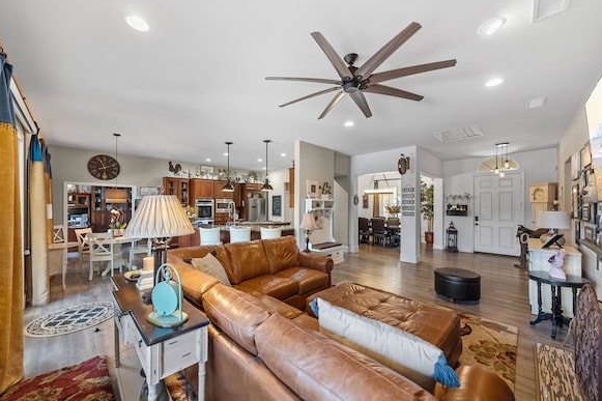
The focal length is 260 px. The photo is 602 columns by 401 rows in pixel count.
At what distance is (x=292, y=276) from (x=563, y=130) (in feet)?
18.5

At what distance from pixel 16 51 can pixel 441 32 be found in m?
3.89

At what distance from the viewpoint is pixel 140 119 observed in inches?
170

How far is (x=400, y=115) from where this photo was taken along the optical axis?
13.8ft

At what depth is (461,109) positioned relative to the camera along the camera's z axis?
12.9ft

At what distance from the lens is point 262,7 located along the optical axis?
1.92 meters

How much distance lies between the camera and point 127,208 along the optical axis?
8.08 meters

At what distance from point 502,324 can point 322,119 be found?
3660 millimetres

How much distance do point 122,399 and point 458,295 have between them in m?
3.93

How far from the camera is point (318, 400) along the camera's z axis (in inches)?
34.2

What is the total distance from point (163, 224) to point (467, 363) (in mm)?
2809

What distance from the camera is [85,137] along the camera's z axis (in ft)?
17.7

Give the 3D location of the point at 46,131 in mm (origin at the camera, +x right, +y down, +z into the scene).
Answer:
(-5060, -1369, 4925)

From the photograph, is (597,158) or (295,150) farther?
(295,150)

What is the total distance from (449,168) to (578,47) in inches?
237

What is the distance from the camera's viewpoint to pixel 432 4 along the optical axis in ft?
6.29

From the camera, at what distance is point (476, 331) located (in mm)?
2889

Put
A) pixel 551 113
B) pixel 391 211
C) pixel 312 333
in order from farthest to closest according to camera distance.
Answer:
pixel 391 211 → pixel 551 113 → pixel 312 333

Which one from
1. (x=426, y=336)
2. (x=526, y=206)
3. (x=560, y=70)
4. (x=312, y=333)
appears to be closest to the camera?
(x=312, y=333)

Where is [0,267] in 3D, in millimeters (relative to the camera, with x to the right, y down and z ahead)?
(-2130, 478, 1719)

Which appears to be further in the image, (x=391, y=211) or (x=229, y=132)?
(x=391, y=211)

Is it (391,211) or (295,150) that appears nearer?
(295,150)

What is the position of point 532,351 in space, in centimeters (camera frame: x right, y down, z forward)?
(222, 146, 253)
